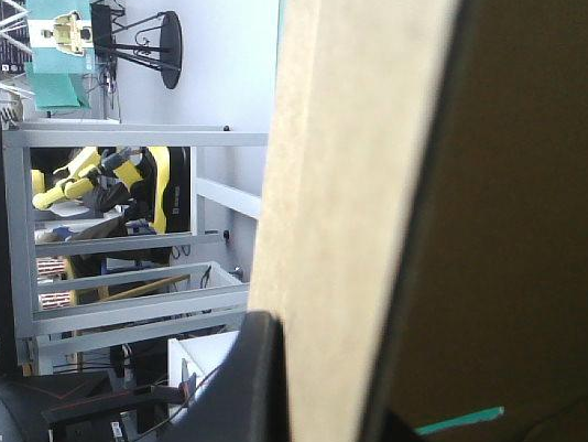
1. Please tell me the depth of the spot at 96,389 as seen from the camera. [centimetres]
174 centimetres
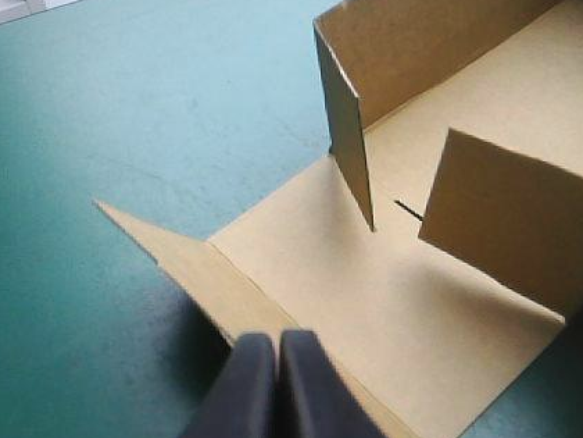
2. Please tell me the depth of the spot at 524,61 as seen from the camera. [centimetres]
50 centimetres
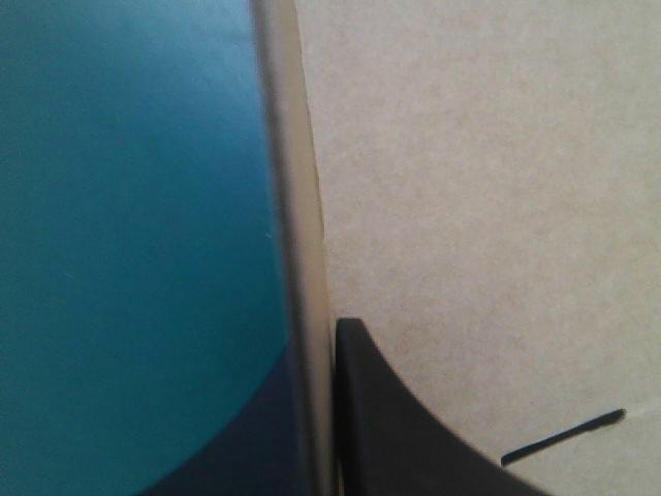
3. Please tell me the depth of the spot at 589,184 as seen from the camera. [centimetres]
26 centimetres
